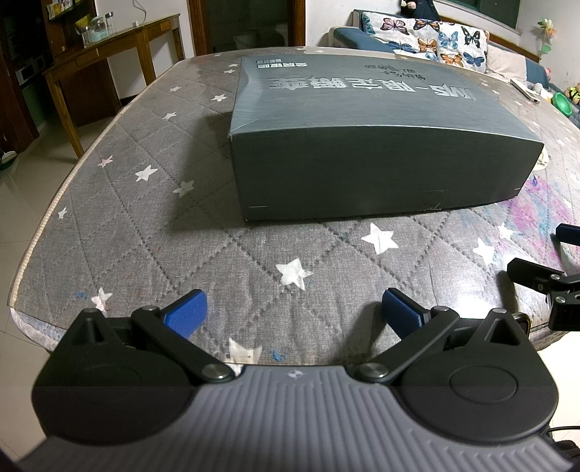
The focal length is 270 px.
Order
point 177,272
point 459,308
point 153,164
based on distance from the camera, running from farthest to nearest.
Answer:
point 153,164 → point 177,272 → point 459,308

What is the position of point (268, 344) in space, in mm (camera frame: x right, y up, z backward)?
(-15, -64, -137)

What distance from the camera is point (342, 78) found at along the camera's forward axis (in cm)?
21.0

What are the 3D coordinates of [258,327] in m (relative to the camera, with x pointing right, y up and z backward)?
(-0.021, -0.057, -0.143)

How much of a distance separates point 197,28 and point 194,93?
6.028 feet

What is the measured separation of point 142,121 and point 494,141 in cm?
41.6

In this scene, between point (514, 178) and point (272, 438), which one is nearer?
point (272, 438)

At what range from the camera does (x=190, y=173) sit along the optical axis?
234 millimetres

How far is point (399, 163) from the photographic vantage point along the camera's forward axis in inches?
6.46

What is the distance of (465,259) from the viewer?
16.8 centimetres

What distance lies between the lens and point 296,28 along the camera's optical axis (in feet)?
5.38

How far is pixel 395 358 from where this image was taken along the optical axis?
0.211 ft

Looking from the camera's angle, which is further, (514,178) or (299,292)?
(514,178)

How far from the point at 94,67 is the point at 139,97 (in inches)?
85.05

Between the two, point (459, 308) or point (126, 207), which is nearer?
point (459, 308)

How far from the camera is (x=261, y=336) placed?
140 millimetres

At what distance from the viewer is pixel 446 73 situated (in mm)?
250

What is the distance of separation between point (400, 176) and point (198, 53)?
219.3 cm

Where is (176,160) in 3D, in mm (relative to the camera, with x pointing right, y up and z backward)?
(-120, 67, -250)

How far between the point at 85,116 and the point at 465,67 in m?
3.40

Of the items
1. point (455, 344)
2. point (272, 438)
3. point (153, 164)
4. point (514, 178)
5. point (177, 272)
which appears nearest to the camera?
point (272, 438)

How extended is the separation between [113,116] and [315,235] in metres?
2.59

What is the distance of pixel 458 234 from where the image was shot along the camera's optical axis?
0.599 ft
